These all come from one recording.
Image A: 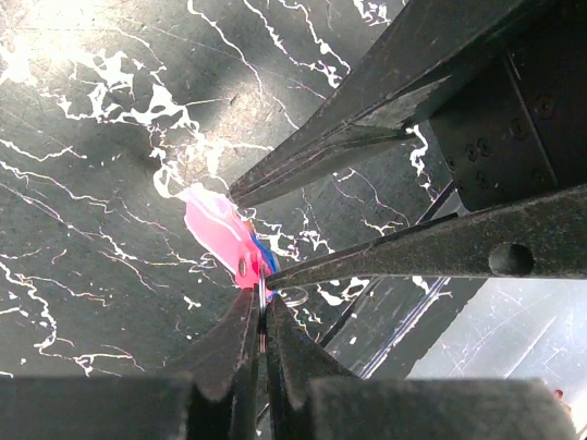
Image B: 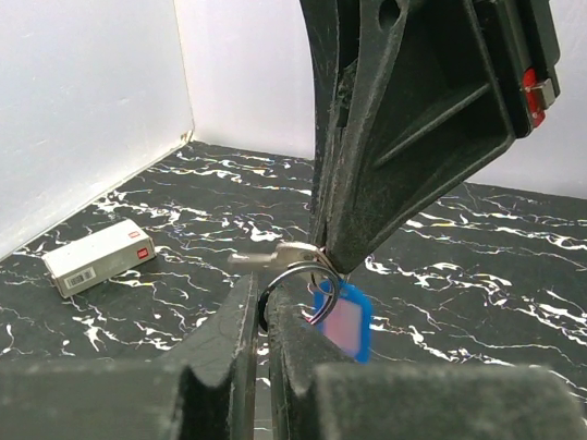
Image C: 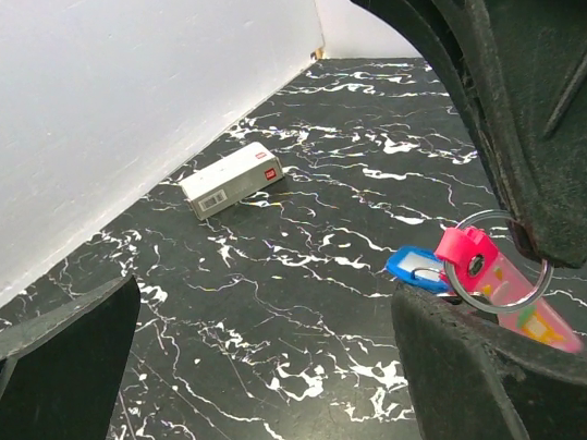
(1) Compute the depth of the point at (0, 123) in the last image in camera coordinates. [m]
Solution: 0.473
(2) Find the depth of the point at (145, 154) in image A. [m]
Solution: 0.281
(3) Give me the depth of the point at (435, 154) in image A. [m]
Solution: 0.386
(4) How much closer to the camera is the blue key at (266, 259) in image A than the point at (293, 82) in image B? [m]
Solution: 0.573
